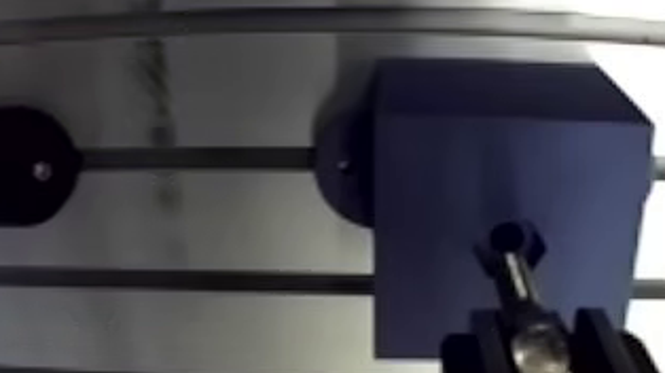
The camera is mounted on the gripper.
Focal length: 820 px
(1) Which has more distance from the camera: point 248,96 or the blue block at 445,174? Format: JSON
Solution: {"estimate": "point 248,96"}
(2) Taking depth into account, what's the distance between the blue block at 445,174 and point 505,344 in mm? Format: JSON
Solution: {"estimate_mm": 65}
(3) If I drew a straight line from point 329,130 to point 7,329, how long would it be in mm? Format: JSON
Solution: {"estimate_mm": 168}
(4) What's the distance to point 102,221 from the camera position in mm? Format: JSON
Solution: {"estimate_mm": 304}
(5) How far apart are point 102,221 and point 3,352 in real space, point to point in mm? Format: JSON
Solution: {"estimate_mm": 86}
(6) In this picture, how far from the camera is point 7,329 in mm? Format: JSON
Solution: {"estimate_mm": 328}
(7) How much distance separates the camera from point 505,344 in mm? Format: JSON
Solution: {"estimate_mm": 158}
